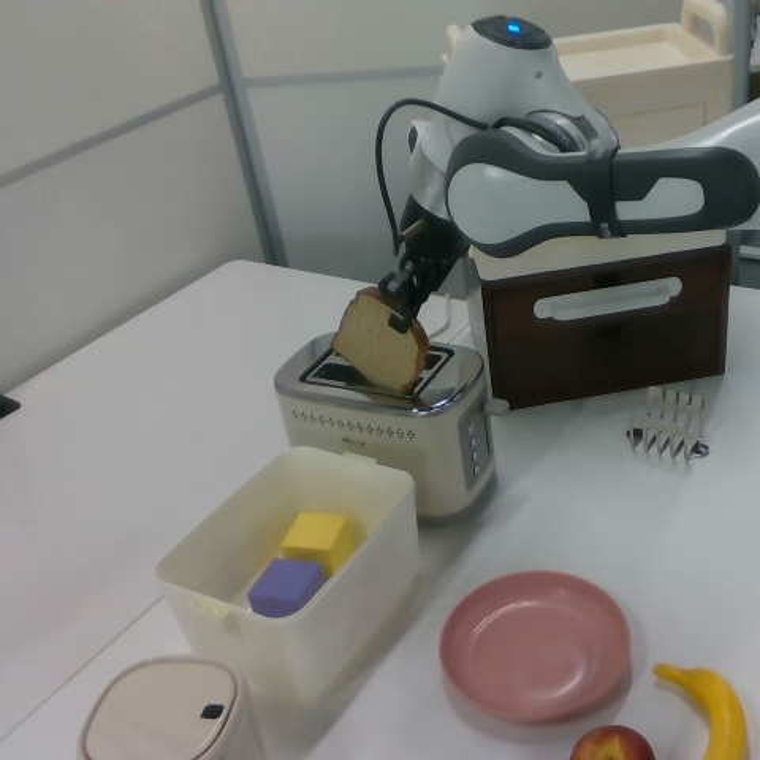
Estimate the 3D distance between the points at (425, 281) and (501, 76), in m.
0.25
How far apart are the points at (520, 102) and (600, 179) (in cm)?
15.3
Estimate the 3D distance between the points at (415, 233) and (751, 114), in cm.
36.6
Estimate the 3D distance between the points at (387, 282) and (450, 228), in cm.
8.7
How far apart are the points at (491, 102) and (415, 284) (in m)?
0.23
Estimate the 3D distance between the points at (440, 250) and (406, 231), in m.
0.04
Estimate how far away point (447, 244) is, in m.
0.94
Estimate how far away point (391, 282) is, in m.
0.96
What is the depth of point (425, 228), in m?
0.93
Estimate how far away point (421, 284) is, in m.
0.99
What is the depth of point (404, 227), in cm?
95.1
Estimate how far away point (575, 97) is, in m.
0.82
